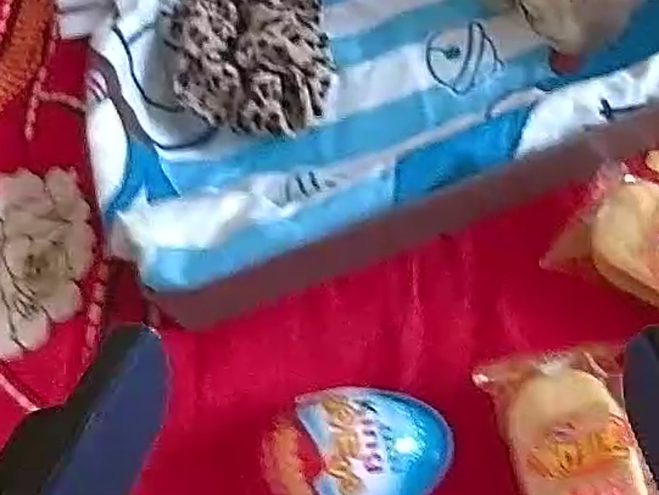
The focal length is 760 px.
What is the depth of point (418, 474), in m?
0.231
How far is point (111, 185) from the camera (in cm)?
28.2
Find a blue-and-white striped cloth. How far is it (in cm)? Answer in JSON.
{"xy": [445, 89], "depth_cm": 34.0}
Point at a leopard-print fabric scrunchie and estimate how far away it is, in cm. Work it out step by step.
Position in the image: (255, 62)
Edges: (169, 45), (328, 45)
Apparent span = 328 - 169 = 159 px
True span ≈ 7.1 cm
Distance from the camera = focal length × true span / apparent span = 760 × 7.1 / 159 = 33.9 cm
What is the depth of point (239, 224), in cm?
26.1
